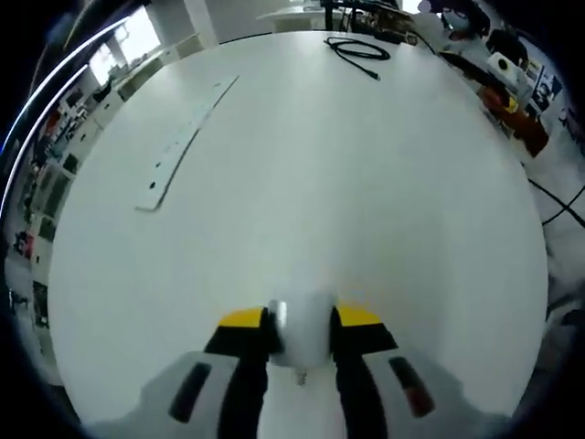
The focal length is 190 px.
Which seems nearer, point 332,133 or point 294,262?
point 294,262

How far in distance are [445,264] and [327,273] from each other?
0.354 feet

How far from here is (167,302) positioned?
139 mm

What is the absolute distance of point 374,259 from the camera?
0.458ft

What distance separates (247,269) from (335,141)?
0.15 m

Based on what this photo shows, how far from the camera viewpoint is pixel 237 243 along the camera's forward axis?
156mm

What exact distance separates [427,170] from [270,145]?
0.568 feet

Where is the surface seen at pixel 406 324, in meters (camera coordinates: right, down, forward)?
(0.085, 0.082, 0.115)

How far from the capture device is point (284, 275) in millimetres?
142

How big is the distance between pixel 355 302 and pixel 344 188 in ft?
0.32

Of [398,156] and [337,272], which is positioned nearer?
[337,272]

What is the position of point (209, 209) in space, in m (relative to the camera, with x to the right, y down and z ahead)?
(-0.084, -0.009, 0.173)

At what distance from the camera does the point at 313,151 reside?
188 millimetres

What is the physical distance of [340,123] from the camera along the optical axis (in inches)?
7.98

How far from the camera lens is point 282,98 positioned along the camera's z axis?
0.24m

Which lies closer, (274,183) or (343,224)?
(343,224)

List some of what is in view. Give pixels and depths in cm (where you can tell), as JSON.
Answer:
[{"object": "white table", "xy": [346, 183], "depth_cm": 16.9}, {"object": "coiled black Type-C cable", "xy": [358, 50]}, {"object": "white charger adapter", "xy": [302, 331], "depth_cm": 8.9}, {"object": "long white power strip", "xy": [183, 146], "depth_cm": 21.9}]

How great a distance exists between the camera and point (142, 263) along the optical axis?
0.16 m
